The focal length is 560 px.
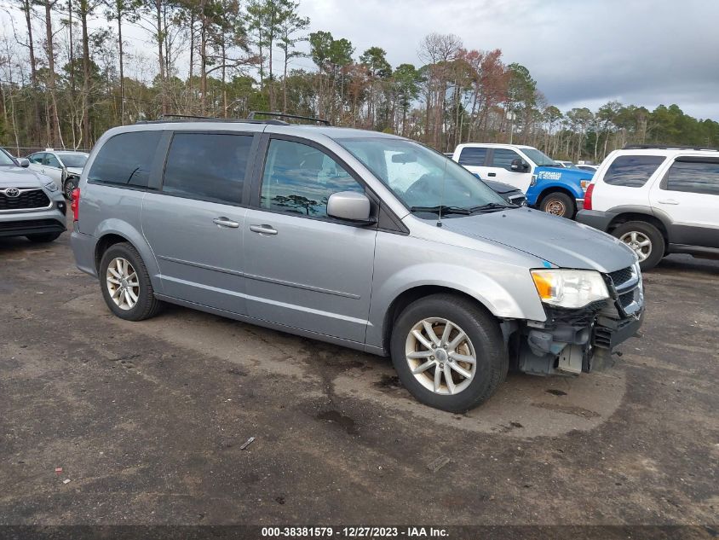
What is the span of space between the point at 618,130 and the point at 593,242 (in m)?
81.2

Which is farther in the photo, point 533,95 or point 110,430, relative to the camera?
point 533,95

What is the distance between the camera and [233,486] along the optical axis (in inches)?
111

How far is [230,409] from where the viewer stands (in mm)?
3675

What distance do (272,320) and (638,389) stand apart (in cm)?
283

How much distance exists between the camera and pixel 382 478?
2.93 metres

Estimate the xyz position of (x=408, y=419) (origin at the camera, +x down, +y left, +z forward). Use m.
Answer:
(0.96, -0.31, 3.57)

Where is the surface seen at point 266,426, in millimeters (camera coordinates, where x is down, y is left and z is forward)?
(969, 577, 3437)

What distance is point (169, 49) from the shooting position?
118 ft

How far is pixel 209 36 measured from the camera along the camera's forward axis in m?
35.6

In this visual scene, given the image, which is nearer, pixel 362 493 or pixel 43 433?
pixel 362 493

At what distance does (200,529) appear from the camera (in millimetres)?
2511

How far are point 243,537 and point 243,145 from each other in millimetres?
3027

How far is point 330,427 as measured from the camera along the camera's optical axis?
345cm

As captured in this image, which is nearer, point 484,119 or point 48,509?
point 48,509

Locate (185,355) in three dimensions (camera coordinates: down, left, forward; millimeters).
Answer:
(706, 1444, 4608)

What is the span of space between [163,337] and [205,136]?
71.8 inches

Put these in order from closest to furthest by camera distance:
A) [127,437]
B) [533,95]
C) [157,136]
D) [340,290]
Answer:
[127,437] < [340,290] < [157,136] < [533,95]

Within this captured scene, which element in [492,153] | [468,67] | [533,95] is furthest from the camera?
[533,95]

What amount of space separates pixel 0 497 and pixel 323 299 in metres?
2.20

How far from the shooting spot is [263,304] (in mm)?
4398

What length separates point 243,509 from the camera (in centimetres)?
265

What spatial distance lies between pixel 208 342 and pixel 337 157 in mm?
2071
